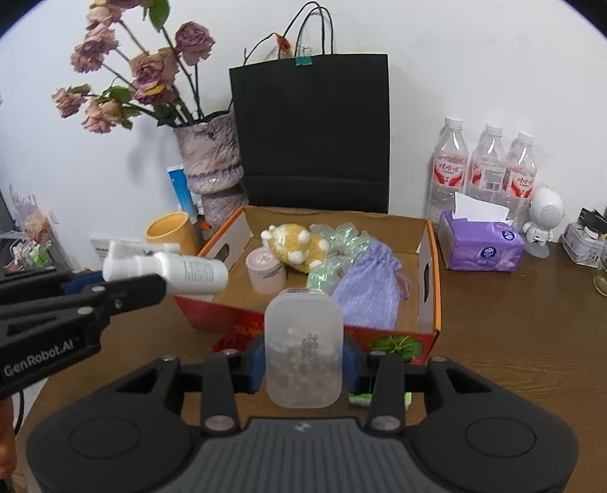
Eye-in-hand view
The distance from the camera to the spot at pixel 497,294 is 371 mm.
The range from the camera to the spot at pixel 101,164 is 726 mm.
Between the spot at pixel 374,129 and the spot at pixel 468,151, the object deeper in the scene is the spot at pixel 468,151.
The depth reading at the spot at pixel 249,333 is 352 mm.
